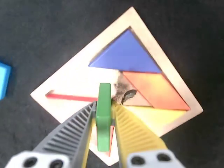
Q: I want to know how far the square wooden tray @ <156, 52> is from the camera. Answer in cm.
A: 13.2 cm
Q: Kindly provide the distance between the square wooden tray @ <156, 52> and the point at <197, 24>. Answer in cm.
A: 3.7 cm
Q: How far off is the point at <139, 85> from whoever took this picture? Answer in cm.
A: 14.5 cm
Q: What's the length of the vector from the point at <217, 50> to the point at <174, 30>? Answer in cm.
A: 4.1 cm
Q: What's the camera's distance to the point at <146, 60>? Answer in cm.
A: 13.7 cm
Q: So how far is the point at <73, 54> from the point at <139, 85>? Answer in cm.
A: 6.6 cm
